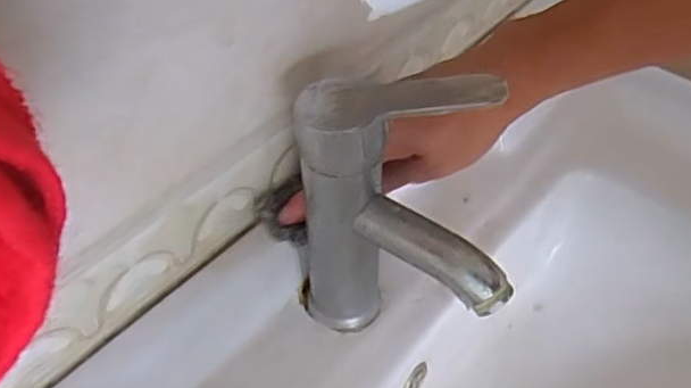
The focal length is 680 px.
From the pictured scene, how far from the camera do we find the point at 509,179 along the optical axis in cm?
58.3

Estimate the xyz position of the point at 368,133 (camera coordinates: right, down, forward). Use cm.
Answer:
(1.2, -3.1, 35.6)

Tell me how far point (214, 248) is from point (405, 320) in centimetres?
13.8

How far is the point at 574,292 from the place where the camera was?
594 mm

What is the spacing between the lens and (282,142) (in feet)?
1.463

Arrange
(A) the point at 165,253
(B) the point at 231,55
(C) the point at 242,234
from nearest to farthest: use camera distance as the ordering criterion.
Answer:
1. (B) the point at 231,55
2. (A) the point at 165,253
3. (C) the point at 242,234

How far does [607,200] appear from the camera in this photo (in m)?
0.595

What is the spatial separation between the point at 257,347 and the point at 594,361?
0.299m

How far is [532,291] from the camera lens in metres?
0.601

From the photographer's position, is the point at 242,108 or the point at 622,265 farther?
the point at 622,265

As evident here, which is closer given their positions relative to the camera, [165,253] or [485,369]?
[165,253]

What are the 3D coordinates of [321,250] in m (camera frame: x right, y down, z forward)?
(-0.015, 0.034, 0.417)

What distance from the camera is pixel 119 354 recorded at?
1.325 feet

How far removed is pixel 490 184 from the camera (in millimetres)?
574

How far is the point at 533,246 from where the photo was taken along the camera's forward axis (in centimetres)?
60.7

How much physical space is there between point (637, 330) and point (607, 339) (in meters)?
0.026

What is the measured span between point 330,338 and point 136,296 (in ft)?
0.419

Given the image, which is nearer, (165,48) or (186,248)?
(165,48)

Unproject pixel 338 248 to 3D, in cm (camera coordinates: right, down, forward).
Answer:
(-0.4, 3.3, 41.4)

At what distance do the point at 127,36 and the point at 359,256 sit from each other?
184 millimetres

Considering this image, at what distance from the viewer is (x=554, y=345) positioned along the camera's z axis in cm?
58.3

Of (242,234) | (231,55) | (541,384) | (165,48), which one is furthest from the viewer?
(541,384)

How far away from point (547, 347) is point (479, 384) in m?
0.068
